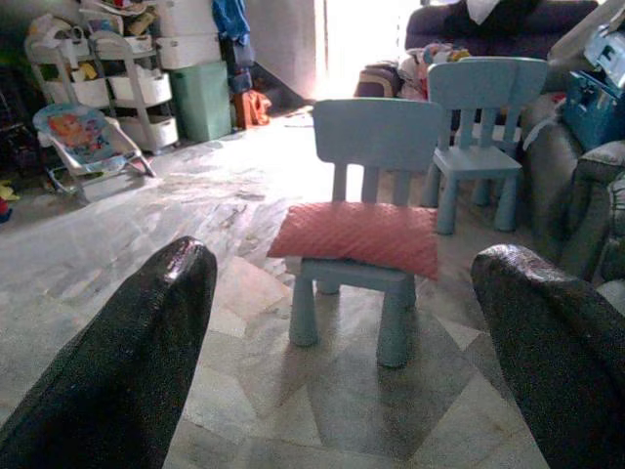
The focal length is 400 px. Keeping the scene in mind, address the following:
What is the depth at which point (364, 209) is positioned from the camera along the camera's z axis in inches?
45.11

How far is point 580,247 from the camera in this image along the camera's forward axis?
1.075m

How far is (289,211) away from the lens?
120.2cm

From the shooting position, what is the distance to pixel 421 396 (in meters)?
1.067

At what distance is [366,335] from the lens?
126.2 cm

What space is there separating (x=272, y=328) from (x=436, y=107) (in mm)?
831

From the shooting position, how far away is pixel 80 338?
0.209 ft

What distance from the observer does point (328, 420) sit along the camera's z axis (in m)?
1.012

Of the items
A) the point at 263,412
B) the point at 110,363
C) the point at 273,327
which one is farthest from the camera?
the point at 273,327

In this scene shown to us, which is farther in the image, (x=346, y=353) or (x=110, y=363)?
(x=346, y=353)

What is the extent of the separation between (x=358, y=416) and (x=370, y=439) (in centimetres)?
6.5

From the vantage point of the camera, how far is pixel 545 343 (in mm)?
75

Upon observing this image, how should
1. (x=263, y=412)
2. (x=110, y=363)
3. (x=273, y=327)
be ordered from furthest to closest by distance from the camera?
(x=273, y=327) → (x=263, y=412) → (x=110, y=363)

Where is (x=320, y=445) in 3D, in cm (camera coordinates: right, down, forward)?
(1.8, 51.2, 95.9)

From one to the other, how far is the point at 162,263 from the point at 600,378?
0.264ft

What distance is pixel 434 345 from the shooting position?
4.007 ft

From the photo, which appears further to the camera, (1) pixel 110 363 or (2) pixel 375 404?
(2) pixel 375 404

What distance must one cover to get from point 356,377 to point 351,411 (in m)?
0.110

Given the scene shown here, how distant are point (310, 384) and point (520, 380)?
1098mm

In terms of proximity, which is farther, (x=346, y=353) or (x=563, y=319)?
(x=346, y=353)

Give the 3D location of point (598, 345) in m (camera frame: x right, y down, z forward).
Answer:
(0.046, 0.018, 0.064)

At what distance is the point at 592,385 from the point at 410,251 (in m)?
0.973

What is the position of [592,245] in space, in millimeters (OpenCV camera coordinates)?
(693, 36, 995)
